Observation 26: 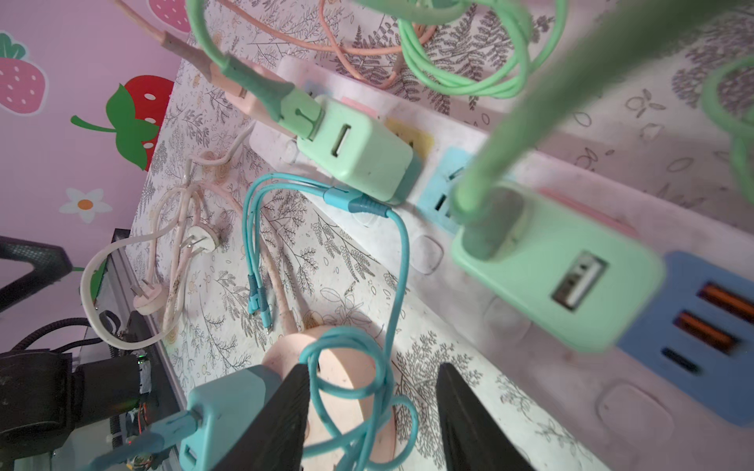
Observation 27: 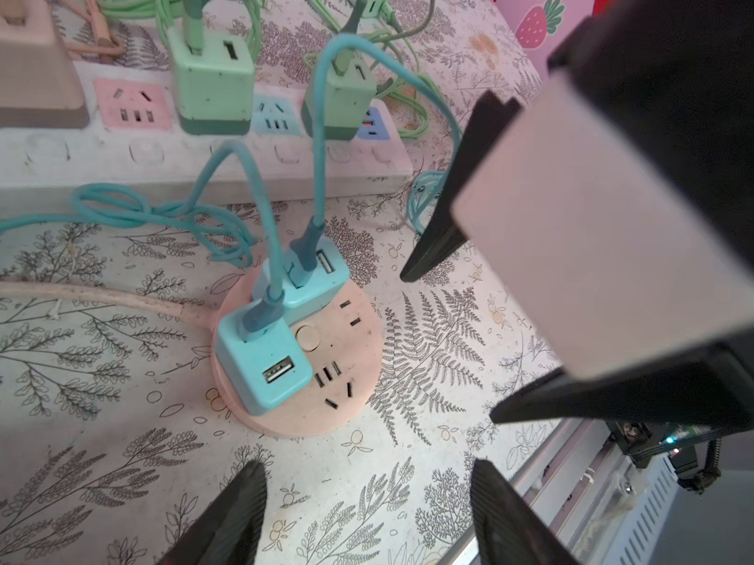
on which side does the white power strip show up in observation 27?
left
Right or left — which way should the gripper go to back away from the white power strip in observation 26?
left
